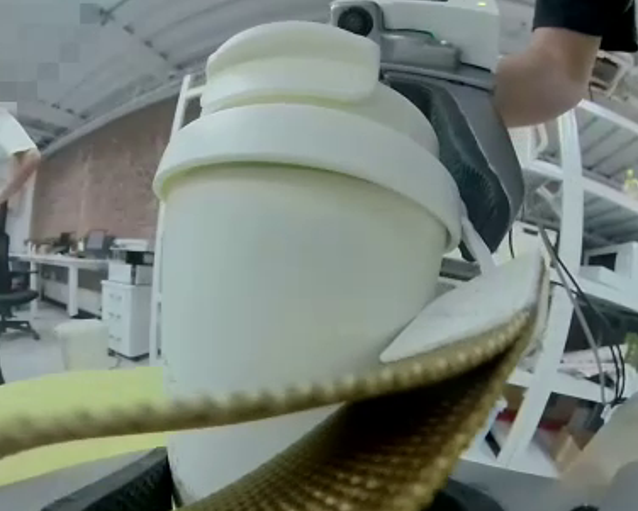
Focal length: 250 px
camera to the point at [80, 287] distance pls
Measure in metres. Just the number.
2.450
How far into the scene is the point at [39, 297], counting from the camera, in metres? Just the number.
2.619
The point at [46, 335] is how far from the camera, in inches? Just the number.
59.0
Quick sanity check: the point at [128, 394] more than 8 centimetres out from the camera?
Yes
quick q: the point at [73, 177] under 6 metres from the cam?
Yes
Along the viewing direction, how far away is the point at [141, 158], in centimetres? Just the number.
232.1
